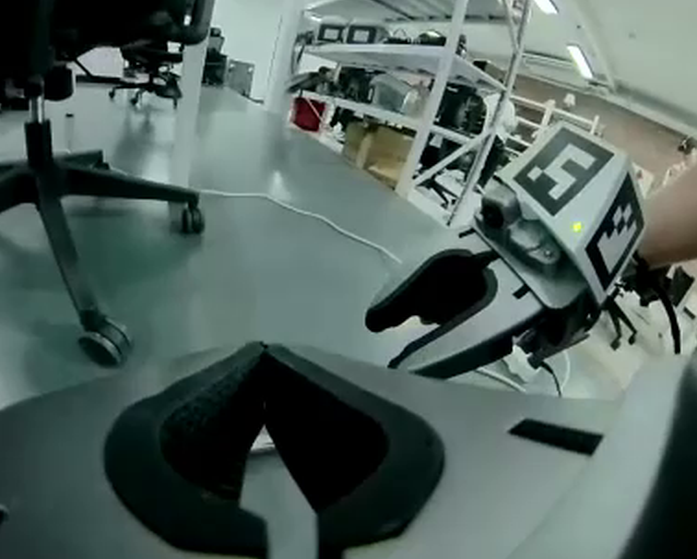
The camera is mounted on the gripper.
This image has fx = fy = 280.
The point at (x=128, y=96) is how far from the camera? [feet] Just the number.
5.4
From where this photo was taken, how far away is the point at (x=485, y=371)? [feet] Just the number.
2.1
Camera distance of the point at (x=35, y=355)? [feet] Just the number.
0.8
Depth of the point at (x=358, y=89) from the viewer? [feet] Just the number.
6.5
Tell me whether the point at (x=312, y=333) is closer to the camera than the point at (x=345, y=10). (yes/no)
Yes.
